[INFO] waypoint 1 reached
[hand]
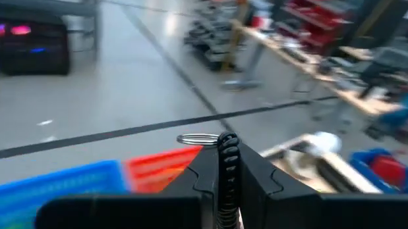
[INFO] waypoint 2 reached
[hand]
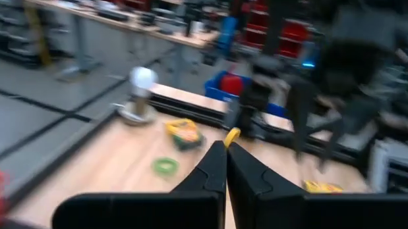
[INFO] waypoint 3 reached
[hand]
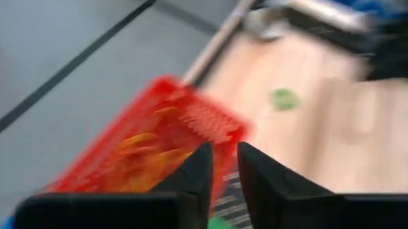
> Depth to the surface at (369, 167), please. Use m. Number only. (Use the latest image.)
0.41
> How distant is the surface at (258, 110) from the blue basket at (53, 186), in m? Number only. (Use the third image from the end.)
2.52
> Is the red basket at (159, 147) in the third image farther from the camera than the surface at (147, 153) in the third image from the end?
Nope
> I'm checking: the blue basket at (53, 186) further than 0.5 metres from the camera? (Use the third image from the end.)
Nope
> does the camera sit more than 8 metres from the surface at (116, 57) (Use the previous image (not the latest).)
Nope
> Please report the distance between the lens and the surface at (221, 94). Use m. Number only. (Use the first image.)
2.64
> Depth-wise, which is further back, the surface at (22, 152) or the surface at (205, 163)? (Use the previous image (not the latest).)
surface at (22, 152)
